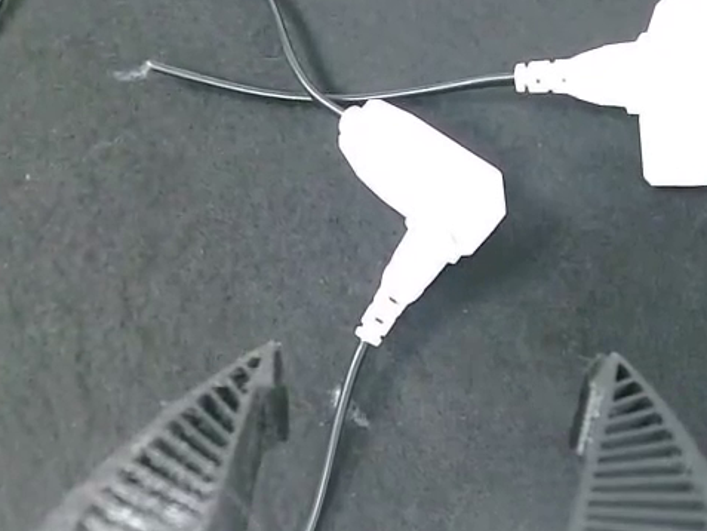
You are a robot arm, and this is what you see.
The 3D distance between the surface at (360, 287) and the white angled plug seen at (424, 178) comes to 4.1 centimeters.
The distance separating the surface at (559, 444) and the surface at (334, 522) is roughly 6.8 centimeters.
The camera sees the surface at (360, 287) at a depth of 21.4 centimeters.
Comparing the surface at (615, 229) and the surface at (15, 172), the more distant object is the surface at (15, 172).
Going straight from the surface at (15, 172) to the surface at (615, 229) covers 21.3 centimeters.
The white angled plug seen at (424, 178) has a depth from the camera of 19.7 centimeters.
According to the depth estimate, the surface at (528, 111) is 22.1 centimeters from the camera.
